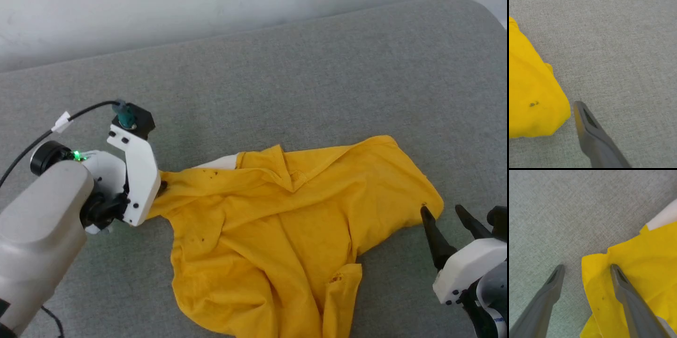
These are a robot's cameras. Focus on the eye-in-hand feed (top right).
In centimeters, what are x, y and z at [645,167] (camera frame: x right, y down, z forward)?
(3.9, 6.3, 13.5)

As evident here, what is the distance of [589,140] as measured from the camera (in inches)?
3.27

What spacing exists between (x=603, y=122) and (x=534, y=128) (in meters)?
0.058

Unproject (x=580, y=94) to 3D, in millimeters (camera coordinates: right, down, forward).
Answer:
(-11, 9, 155)

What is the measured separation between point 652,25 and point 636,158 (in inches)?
6.19

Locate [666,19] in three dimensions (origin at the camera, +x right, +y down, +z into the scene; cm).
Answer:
(8.5, -7.7, 23.9)

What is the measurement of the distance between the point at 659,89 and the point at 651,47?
0.171 feet

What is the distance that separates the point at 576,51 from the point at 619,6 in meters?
0.098

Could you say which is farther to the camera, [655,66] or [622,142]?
[655,66]

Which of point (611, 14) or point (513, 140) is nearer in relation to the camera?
point (513, 140)

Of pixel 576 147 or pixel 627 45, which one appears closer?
pixel 576 147

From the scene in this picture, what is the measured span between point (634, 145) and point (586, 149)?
68mm

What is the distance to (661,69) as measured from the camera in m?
0.191

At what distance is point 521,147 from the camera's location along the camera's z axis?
11.8 centimetres

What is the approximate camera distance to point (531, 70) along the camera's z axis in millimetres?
142

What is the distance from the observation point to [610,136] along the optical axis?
0.141 m

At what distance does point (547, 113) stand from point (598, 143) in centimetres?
6.0

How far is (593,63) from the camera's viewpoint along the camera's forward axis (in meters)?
0.176

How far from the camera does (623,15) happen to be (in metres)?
0.227

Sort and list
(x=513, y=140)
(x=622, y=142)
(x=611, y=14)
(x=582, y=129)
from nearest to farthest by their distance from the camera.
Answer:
(x=582, y=129) → (x=513, y=140) → (x=622, y=142) → (x=611, y=14)

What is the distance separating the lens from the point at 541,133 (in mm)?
124

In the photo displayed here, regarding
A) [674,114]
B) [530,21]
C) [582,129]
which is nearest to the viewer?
[582,129]

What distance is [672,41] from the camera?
218 mm
